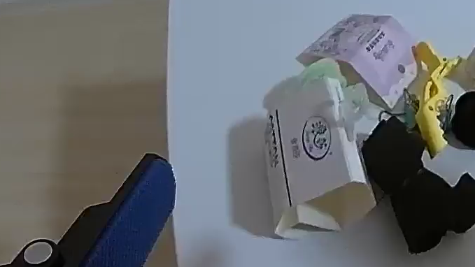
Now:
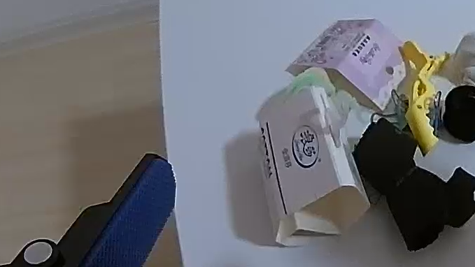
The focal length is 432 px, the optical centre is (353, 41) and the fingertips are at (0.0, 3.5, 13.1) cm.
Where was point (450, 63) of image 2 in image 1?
[462, 68]
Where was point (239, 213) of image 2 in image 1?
[239, 200]
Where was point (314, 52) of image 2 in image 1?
[327, 43]
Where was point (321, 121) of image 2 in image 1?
[335, 113]
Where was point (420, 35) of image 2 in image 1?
[434, 38]
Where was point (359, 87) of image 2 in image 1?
[370, 83]
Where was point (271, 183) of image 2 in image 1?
[276, 172]
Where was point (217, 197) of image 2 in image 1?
[217, 182]
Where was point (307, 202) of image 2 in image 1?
[314, 195]
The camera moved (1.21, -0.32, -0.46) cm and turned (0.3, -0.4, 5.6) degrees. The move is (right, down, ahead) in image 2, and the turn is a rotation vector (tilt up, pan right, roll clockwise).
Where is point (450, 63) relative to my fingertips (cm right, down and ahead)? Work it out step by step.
Match in image 1: (462, 68)
Lens distortion: too large to triangulate
Depth by eye: about 32.6 cm
Right of the camera: about 7.5 cm
Down from the camera: about 1.7 cm
From the fingertips = (right, down, depth) - fingertips = (7.5, 1.7, 32.6) - (0.0, 3.5, 13.1) = (7.5, -1.8, 19.5) cm
If I closed now, would that point be between the fingertips? no
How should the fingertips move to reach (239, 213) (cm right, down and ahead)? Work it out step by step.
Match in image 1: (239, 200)
Lens distortion: too large to triangulate
Depth by eye: about 23.5 cm
Right of the camera: about -6.7 cm
Down from the camera: about 10.2 cm
From the fingertips = (right, down, depth) - fingertips = (-6.7, 10.2, 23.5) - (0.0, 3.5, 13.1) = (-6.7, 6.7, 10.4) cm
If I closed now, would that point be between the fingertips? no
